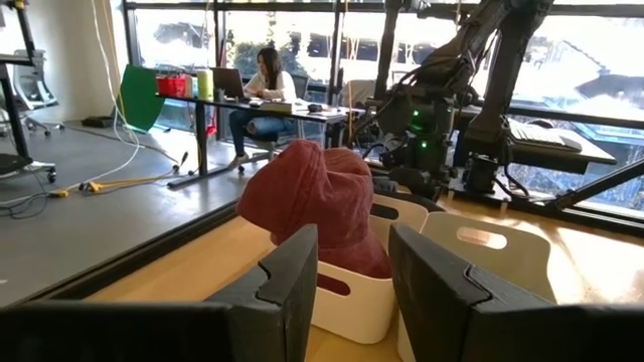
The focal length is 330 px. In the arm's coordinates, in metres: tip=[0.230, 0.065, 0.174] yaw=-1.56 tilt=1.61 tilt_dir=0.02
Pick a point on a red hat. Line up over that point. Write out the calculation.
Red hat: at (312, 187)
Where the gripper would land: below the image
Error right in the image ≈ -0.019 m
Error up in the image ≈ 0.207 m
Image right, in the arm's axes = (cos(yaw), sin(yaw)) = (cos(-1.56), sin(-1.56)) = (0.011, -1.000)
Image up, in the arm's axes = (-sin(yaw), cos(yaw)) = (1.000, 0.011)
Move = error right × image right + error up × image up = -0.019 × (0.011, -1.000) + 0.207 × (1.000, 0.011) = (0.207, 0.021) m
New position = tip + move = (0.230, 0.065) + (0.207, 0.021) = (0.437, 0.086) m
Length of the move = √(0.207² + 0.021²) = 0.208 m
Lined up before moving (within 0.02 m)? 0.208 ≥ 0.02, so no
